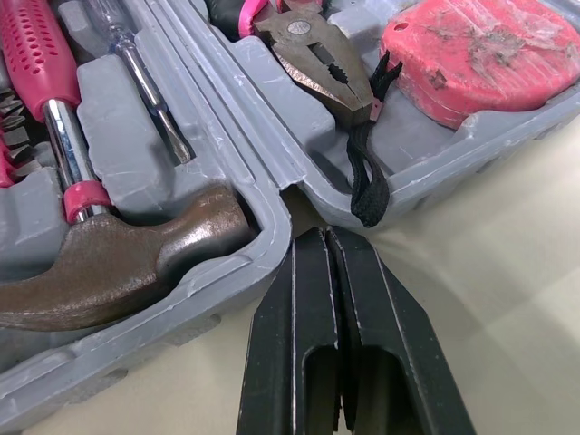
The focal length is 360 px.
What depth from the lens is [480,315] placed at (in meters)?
0.095

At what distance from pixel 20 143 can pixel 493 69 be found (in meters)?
0.151

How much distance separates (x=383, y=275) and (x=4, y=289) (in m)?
0.087

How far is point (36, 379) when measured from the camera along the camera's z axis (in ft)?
0.248

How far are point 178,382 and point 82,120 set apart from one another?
85mm

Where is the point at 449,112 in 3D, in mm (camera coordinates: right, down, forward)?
(49, -33, 110)

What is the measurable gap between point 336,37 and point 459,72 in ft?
0.142

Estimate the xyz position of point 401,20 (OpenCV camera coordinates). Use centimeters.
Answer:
(3.8, -6.9, 12.2)

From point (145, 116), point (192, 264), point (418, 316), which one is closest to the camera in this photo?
point (418, 316)

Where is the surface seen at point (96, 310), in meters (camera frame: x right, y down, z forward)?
(-0.046, 0.022, 0.082)

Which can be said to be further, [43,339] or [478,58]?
[478,58]

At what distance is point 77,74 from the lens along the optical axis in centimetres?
12.0

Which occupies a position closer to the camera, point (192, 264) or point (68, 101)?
point (192, 264)

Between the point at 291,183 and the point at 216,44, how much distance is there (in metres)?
0.064

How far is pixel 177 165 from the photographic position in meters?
0.111

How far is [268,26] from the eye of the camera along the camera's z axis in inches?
4.96

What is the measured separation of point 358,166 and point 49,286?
0.082 m

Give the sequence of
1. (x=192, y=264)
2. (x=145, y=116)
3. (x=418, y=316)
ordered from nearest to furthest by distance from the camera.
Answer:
(x=418, y=316)
(x=192, y=264)
(x=145, y=116)

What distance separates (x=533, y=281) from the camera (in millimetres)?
98

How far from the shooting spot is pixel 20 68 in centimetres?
12.3

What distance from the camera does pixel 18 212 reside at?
96 millimetres

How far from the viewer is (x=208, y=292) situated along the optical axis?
83mm

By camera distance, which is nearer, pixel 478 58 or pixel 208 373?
pixel 208 373
